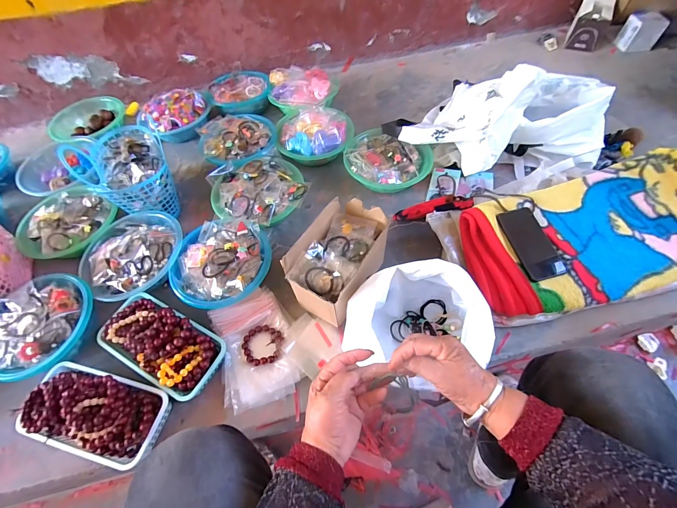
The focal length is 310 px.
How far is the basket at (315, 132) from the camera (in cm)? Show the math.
Edge pixels: (277, 135), (354, 135)
Real size ≈ 23.3 cm
Apparent size = 354 - 277 = 77 px
Depth = focal length · real size / apparent size = 310 · 23.3 / 77 = 93.8 cm
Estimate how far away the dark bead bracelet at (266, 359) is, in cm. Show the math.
Edge pixels: (241, 344), (282, 344)
Real size ≈ 8.7 cm
Apparent size = 282 - 241 = 41 px
Depth = focal length · real size / apparent size = 310 · 8.7 / 41 = 65.8 cm
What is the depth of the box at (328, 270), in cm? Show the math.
Edge pixels: (376, 207), (308, 312)
Real size ≈ 26.3 cm
Apparent size = √((376 - 308)² + (312 - 207)²) = 125 px
Depth = focal length · real size / apparent size = 310 · 26.3 / 125 = 65.2 cm
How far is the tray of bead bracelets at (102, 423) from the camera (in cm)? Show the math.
Edge pixels: (29, 393), (157, 438)
Real size ≈ 24.7 cm
Apparent size = √((157 - 29)² + (438 - 393)²) = 136 px
Depth = focal length · real size / apparent size = 310 · 24.7 / 136 = 56.3 cm
